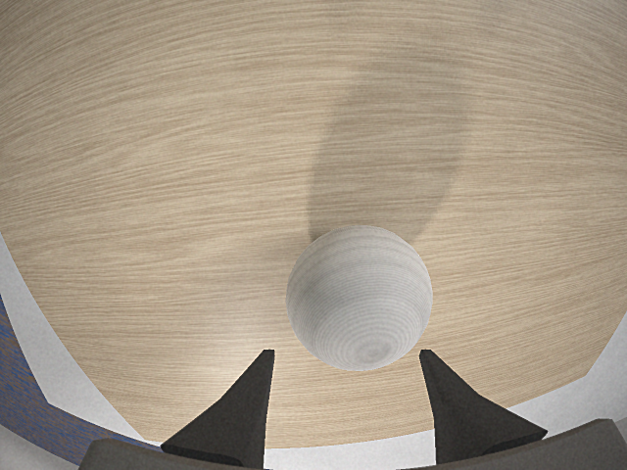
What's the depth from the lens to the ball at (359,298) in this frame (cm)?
Around 9.3 centimetres
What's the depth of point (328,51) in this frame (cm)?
Around 10.2 centimetres
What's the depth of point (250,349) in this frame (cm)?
Around 17.3 centimetres
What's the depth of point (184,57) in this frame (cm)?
Around 9.9 centimetres
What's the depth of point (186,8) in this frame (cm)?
Around 8.9 centimetres
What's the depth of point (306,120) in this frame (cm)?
Around 11.4 centimetres
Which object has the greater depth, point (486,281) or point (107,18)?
Point (486,281)
